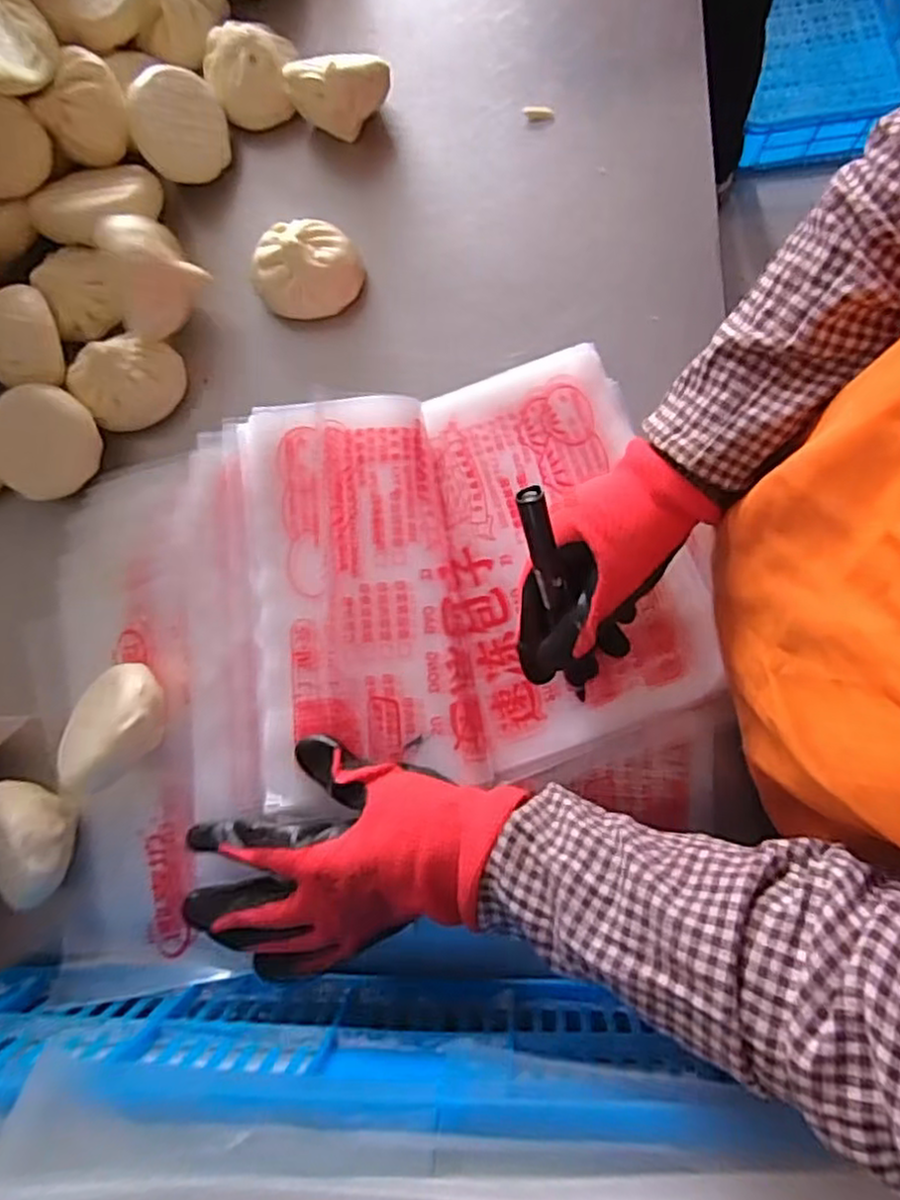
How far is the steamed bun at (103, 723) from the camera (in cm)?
44.3
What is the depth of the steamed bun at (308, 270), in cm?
52.1
